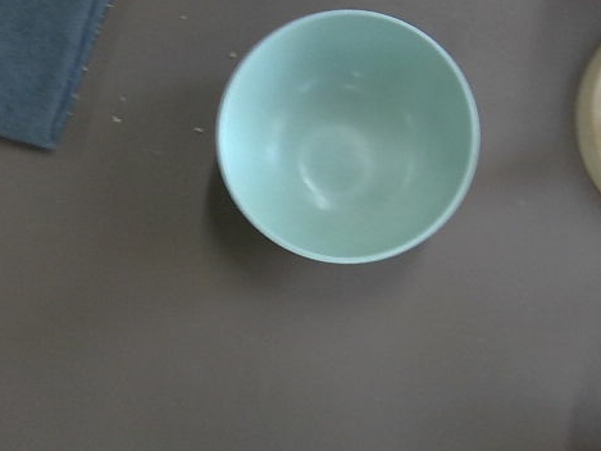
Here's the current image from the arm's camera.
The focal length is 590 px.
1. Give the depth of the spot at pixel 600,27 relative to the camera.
It's 369 mm away.
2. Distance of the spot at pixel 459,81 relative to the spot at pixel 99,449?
It comes to 288 mm.
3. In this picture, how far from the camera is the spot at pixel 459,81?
307 mm.
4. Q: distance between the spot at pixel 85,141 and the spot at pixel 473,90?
Around 240 mm, point to point.
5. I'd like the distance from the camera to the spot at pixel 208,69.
Close to 369 mm.
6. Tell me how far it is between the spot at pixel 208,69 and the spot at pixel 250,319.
It comes to 155 mm.
